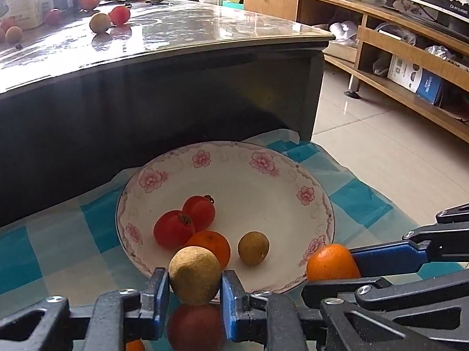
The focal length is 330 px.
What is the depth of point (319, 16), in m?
1.355
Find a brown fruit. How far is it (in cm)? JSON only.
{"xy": [195, 274], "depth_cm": 14.3}
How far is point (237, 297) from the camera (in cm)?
11.3
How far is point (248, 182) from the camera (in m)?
0.325
